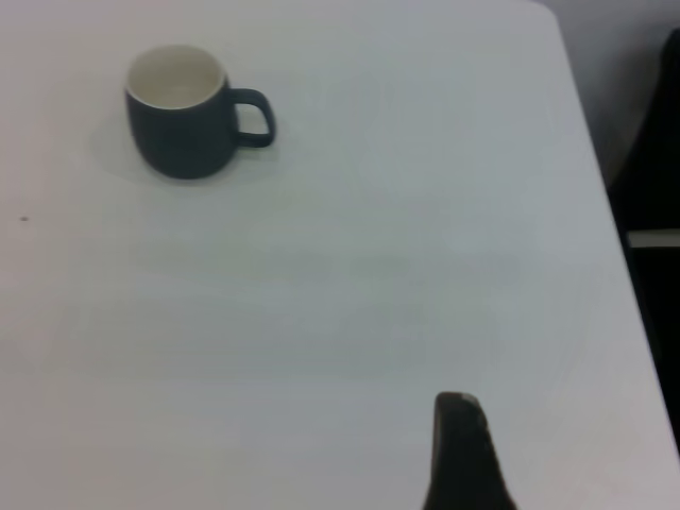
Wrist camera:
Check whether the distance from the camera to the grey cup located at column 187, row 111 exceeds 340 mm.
yes

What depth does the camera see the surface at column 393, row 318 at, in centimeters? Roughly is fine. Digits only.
52

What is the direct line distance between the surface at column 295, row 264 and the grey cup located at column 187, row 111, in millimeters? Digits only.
152

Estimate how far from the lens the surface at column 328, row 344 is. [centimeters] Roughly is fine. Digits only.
51

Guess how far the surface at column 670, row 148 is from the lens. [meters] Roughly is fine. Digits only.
0.84

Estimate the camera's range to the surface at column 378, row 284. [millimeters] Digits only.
537

